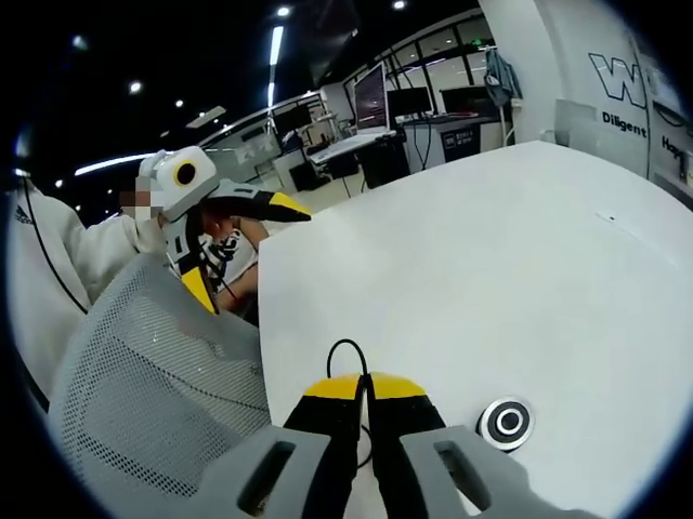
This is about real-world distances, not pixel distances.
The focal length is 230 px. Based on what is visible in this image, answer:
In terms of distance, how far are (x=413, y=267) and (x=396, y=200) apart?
23.2 centimetres

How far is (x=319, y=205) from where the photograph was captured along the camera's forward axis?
2.893 metres

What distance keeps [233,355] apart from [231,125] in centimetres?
605.3

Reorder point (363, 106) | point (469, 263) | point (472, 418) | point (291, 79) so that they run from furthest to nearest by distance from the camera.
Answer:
point (291, 79), point (363, 106), point (469, 263), point (472, 418)

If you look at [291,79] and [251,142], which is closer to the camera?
[291,79]

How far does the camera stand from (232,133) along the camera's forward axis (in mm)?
4326

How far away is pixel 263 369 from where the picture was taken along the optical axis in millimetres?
226

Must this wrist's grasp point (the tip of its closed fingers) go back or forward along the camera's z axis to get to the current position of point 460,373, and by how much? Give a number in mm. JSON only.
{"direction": "forward", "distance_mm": 36}

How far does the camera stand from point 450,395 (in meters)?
0.150

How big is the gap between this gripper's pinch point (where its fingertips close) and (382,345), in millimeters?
88

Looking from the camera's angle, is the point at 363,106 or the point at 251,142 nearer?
the point at 363,106

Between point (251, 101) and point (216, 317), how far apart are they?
5.625m

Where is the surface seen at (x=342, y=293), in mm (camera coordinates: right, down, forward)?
(-18, 35, 287)

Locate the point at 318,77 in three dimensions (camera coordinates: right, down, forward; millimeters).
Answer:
(-159, -786, 706)

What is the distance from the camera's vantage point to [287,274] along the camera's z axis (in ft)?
1.197

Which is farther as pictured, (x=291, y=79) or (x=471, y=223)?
(x=291, y=79)

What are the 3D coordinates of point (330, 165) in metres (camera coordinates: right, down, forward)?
(-0.430, -1.637, 3.502)

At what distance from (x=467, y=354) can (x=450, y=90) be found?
146.98 inches

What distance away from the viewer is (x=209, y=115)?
11.021 ft

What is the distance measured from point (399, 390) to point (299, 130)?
3.973 m

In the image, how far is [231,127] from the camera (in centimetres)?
421.3

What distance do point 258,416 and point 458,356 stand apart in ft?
0.661

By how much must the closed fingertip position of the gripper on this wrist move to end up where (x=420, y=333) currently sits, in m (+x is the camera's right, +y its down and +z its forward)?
(0.057, 0.004, 0.082)

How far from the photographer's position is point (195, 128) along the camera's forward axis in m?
3.487

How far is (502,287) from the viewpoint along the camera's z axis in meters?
0.214

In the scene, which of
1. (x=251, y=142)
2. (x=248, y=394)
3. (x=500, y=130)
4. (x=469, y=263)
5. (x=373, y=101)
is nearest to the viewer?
(x=248, y=394)

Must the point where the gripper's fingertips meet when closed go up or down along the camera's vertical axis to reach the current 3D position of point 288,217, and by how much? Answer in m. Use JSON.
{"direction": "up", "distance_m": 0.112}
